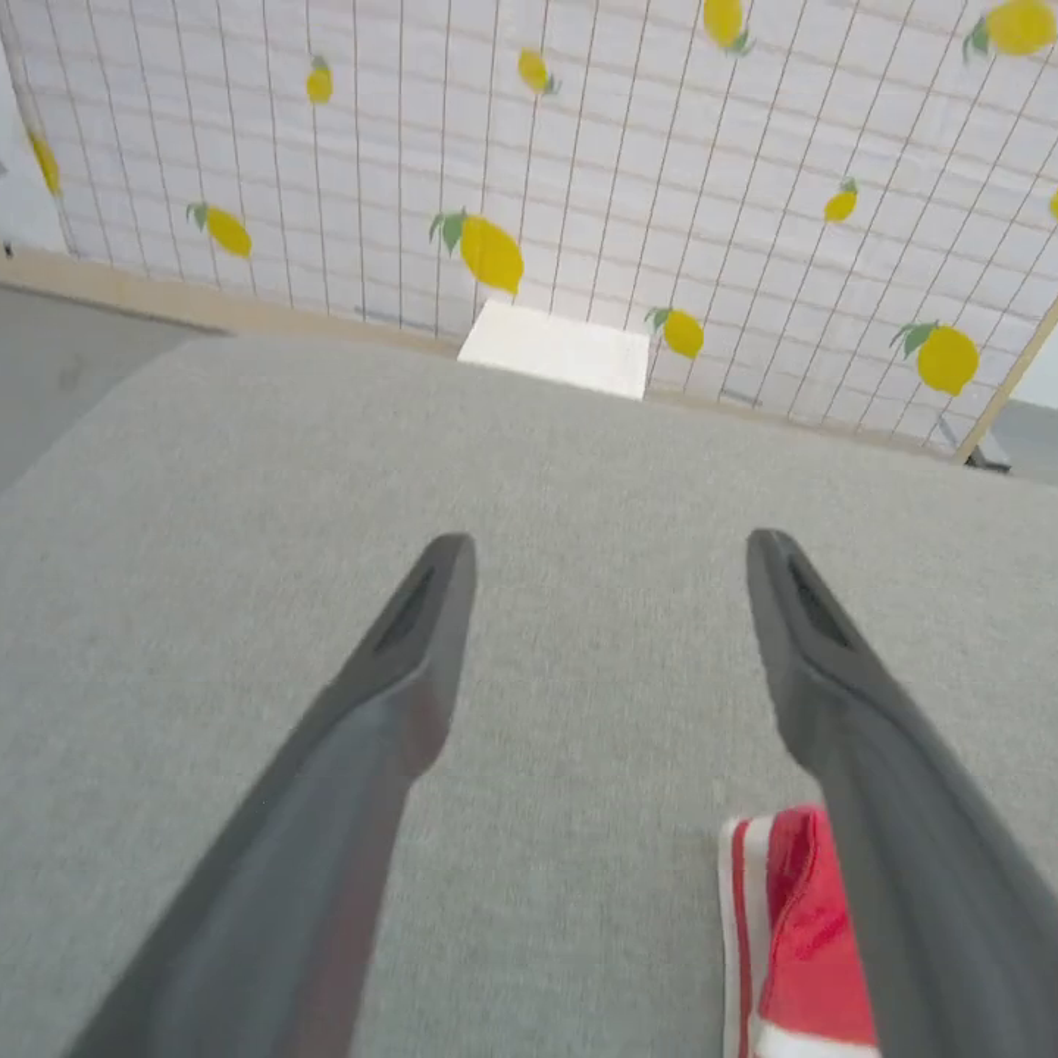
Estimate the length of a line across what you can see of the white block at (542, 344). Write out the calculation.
Real span ~ 21.8 cm
Edges: (471, 329), (645, 367)
Span in pixels = sqrt((645 - 471)**2 + (367 - 329)**2) = 178 px
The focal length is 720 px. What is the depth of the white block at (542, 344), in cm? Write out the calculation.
Distance from the camera = focal length * real span / span in pixels = 720 * 21.8 / 178 = 88.2 cm
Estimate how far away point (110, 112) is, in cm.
83.0
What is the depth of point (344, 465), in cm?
35.4
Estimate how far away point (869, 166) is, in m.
0.775
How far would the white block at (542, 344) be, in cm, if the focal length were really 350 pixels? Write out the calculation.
Distance from the camera = focal length * real span / span in pixels = 350 * 21.8 / 178 = 42.9 cm
